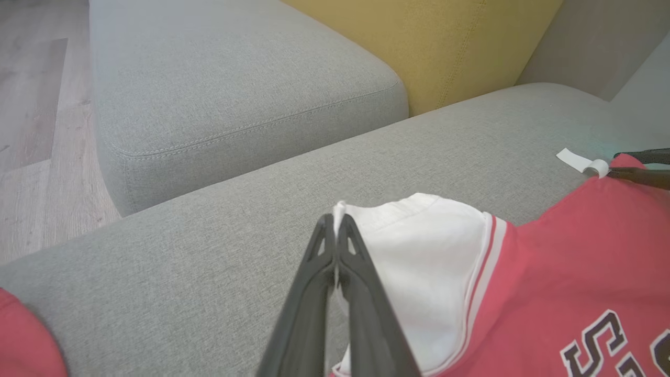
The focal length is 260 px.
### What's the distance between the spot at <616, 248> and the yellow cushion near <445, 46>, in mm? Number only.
435

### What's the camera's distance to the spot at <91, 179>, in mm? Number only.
714

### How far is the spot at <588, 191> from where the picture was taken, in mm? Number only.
250

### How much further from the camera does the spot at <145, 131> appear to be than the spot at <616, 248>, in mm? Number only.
131

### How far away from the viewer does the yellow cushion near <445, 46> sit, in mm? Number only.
482

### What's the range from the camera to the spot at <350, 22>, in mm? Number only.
652

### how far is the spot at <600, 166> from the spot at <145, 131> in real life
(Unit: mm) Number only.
559

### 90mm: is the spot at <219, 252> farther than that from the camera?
Yes

